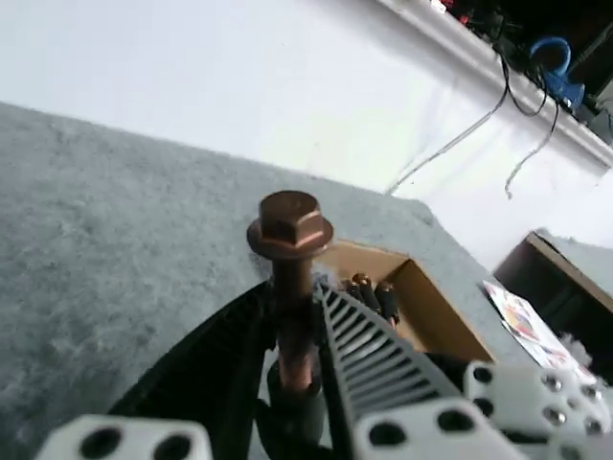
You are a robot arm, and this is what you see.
What's the camera's distance to the point at (154, 48), in inches? Roughly is fine.
approx. 16 in

What's the camera's distance to the point at (9, 369), in inches? Roughly is fine.
approx. 8 in

What's the camera's distance to the point at (457, 114), in inches? Roughly is fine.
approx. 28 in

What's the camera's distance to the point at (403, 51), in inches? Roughly is fine.
approx. 23 in

What's the camera's distance to the point at (570, 243), in inches? Roughly is fine.
approx. 48 in

What's the camera's distance to the point at (197, 31), in inches? Roughly is fine.
approx. 17 in

